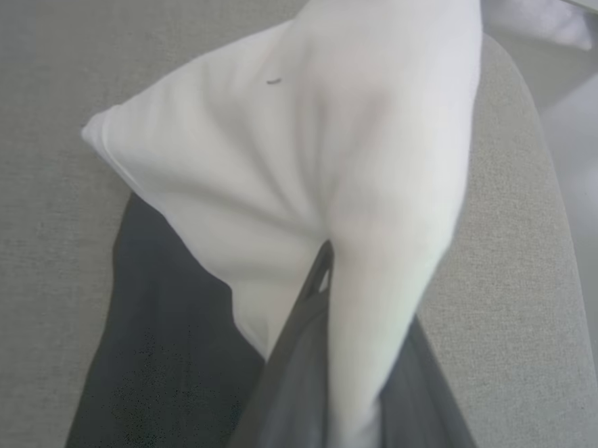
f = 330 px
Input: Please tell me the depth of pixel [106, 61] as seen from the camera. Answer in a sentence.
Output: Seen from the camera, pixel [106, 61] lies at a depth of 21.0 centimeters.
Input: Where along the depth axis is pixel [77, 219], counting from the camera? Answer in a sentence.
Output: Pixel [77, 219] lies at roughly 18.1 centimeters from the camera.
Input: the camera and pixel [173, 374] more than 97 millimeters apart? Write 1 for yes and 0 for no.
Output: 1
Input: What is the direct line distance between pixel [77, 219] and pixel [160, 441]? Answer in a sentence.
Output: In the real scene, pixel [77, 219] and pixel [160, 441] are separated by 11.7 centimeters, point to point.
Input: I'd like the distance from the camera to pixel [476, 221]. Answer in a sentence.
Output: Looking through the camera, pixel [476, 221] is about 23.3 centimeters away.
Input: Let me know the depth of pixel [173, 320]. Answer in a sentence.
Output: Pixel [173, 320] has a depth from the camera of 17.5 centimeters.
